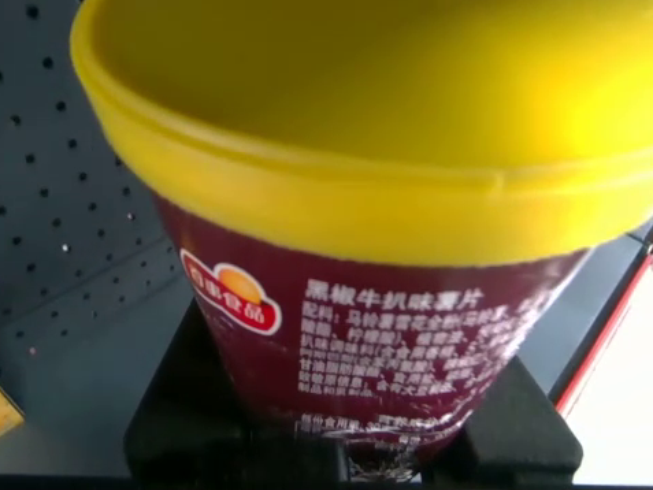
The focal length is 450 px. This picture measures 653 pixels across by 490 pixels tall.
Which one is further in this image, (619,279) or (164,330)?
(619,279)

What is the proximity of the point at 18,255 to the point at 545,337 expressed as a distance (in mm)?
428

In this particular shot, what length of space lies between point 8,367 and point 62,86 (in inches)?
8.19

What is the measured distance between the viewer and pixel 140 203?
32.2cm

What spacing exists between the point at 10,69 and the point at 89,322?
0.20 meters

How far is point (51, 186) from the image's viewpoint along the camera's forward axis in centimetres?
26.0

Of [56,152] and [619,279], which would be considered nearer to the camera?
[56,152]

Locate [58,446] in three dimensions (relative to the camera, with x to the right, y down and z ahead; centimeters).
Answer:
(-18.1, 13.6, 29.1)

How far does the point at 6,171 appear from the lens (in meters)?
0.23

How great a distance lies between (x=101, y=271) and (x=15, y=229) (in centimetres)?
7.9

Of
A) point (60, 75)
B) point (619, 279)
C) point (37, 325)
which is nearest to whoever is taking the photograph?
point (60, 75)

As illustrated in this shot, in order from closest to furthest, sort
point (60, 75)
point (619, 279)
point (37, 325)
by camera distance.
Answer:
point (60, 75) < point (37, 325) < point (619, 279)

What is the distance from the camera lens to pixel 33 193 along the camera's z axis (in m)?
0.25

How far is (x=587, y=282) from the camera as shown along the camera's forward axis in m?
0.49

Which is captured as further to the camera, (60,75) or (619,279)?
(619,279)

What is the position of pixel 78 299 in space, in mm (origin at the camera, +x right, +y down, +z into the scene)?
(-185, 40, 325)

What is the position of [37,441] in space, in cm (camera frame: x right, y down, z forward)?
(-19.5, 13.3, 29.0)

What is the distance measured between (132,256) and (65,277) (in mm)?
52

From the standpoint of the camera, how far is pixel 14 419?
0.948 ft

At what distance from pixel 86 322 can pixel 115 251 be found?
6.7 cm

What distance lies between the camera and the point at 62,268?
0.983ft

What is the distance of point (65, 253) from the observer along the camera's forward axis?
29.5 centimetres

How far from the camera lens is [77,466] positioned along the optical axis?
11.21 inches
